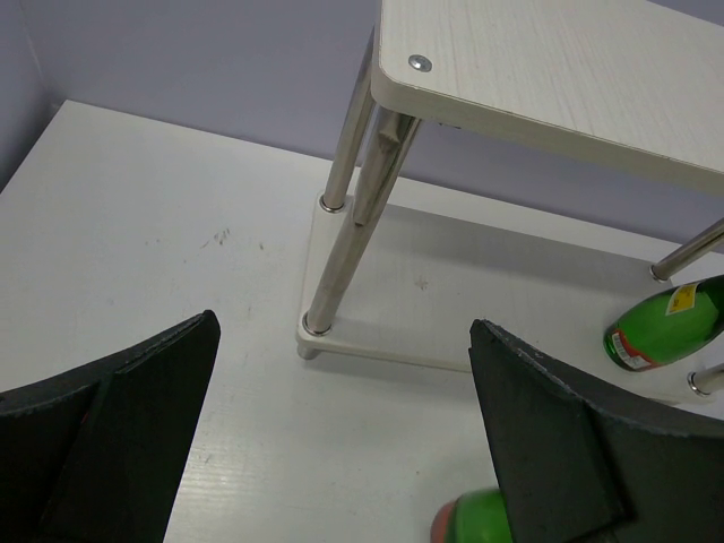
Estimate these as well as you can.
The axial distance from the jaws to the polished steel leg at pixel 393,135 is 12.2 cm.
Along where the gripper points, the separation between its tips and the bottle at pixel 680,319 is 16.5 cm.
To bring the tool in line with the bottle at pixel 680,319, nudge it right.
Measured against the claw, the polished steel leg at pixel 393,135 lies right.
